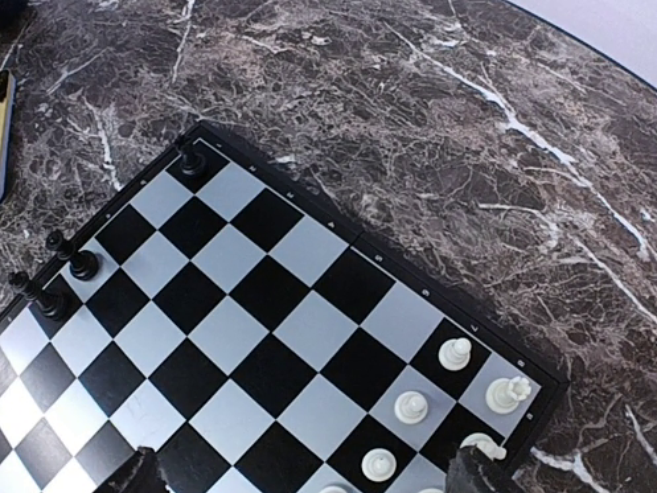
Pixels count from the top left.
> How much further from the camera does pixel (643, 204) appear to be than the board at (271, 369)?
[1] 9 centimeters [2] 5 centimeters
[2]
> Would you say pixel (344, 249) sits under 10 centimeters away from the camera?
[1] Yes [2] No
[2]
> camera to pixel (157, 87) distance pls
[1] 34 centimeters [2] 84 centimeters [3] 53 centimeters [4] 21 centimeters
[1]
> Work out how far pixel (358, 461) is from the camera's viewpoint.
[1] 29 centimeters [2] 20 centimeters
[2]
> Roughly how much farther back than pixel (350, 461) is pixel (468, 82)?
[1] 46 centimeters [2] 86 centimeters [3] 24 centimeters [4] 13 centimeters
[4]
